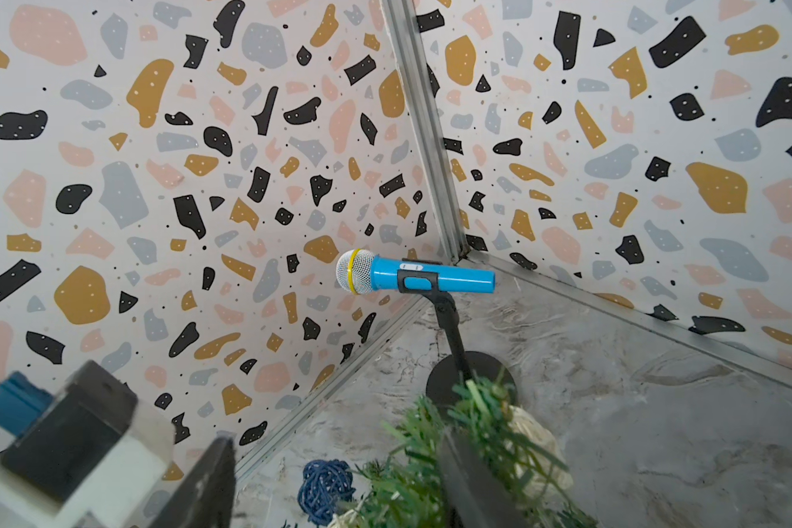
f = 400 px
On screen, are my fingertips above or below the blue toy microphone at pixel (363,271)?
below
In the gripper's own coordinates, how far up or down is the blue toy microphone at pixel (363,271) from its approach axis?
6.0 in down
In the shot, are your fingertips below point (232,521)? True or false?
false
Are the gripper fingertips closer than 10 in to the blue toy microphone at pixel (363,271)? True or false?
false
